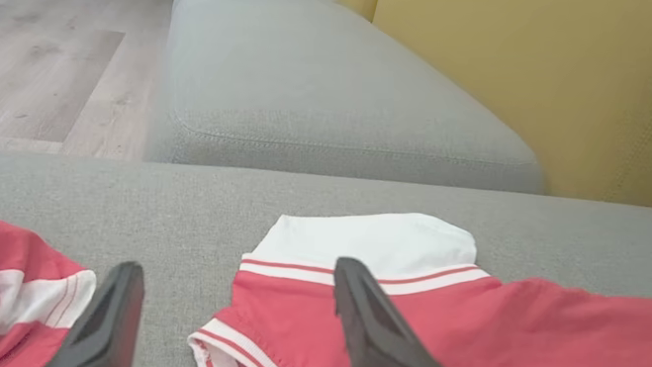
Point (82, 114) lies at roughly 1.35 metres from the camera.
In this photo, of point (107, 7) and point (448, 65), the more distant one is point (107, 7).
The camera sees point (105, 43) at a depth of 2.02 metres.
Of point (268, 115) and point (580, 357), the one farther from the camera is point (268, 115).
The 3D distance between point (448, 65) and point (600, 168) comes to 0.48 metres.
